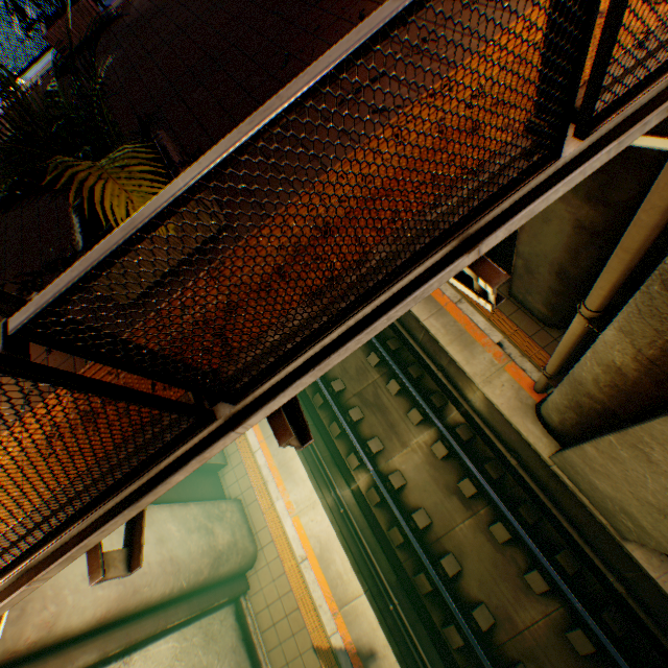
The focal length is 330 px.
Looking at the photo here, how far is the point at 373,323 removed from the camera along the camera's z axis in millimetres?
2074

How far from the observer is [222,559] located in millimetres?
6746

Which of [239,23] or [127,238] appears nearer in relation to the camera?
[127,238]

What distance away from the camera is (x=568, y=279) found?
5590 millimetres

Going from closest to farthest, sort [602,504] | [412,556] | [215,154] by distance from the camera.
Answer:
[215,154] < [602,504] < [412,556]

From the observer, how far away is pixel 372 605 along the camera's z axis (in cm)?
666

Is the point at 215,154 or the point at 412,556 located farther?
the point at 412,556

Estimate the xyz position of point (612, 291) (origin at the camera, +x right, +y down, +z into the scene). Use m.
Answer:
(2.67, -0.41, 3.21)

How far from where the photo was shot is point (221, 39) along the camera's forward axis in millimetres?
4184

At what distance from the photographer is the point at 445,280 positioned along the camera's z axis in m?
2.10

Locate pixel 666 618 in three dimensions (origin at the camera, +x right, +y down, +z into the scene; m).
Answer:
(5.68, 4.86, 5.71)

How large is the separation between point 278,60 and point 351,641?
370 inches

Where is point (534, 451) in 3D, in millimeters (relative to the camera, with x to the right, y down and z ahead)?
(4206, 2458, 6992)

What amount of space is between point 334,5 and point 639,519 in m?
7.03

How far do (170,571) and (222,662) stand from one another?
2.34 metres

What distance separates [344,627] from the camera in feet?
21.8

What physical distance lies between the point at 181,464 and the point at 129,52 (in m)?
6.54

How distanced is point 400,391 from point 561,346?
16.2ft

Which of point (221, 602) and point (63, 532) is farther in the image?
point (221, 602)

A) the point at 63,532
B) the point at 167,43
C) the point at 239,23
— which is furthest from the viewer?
the point at 167,43

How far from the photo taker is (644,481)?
3.43m

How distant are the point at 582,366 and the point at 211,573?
7.22 metres

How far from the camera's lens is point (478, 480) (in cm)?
765
